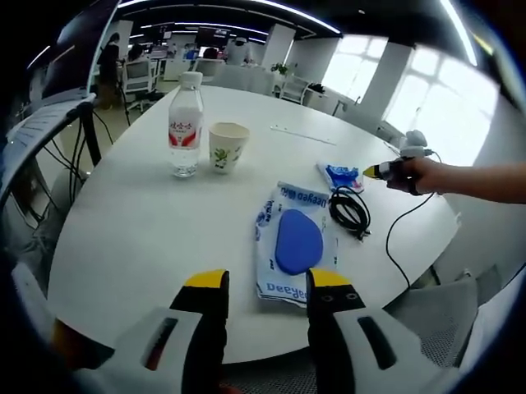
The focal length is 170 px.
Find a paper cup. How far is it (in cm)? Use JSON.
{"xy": [228, 137], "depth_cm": 26.0}
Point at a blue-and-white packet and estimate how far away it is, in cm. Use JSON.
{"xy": [276, 285], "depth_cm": 17.8}
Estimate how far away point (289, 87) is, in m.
2.897
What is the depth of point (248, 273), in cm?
19.8
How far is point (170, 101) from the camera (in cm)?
54.6
